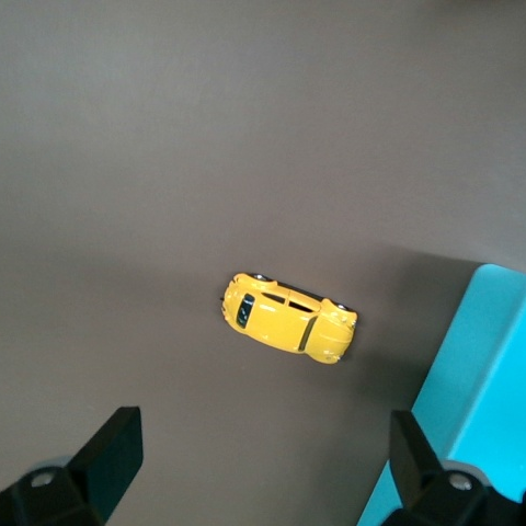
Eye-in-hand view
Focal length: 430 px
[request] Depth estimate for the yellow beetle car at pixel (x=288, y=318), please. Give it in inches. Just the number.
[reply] 12.6
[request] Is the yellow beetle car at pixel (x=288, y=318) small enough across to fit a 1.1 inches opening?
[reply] no
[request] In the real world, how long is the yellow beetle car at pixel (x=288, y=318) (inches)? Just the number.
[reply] 4.1
